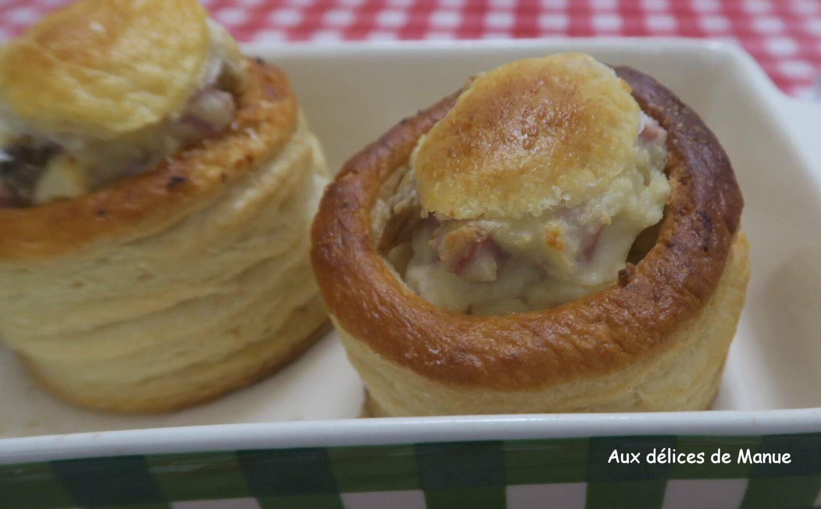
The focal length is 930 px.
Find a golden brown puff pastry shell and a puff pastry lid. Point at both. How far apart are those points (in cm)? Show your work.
Golden brown puff pastry shell: at (562, 336), depth ≈ 16.3 cm
Puff pastry lid: at (528, 139), depth ≈ 17.4 cm
Difference in the image plane ≈ 3.6 cm
Depth difference = 17.4 − 16.3 = 1.1 cm
Straight-line distance = √(difference in the image plane² + depth difference²) = √(3.6² + 1.1²) = 3.8 cm
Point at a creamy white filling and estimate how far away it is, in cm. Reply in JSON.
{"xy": [542, 244], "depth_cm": 17.0}
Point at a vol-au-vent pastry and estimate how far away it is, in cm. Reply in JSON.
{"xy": [539, 250], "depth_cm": 17.2}
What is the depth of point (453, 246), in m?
0.17
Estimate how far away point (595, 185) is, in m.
0.17
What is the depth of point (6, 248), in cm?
18.7
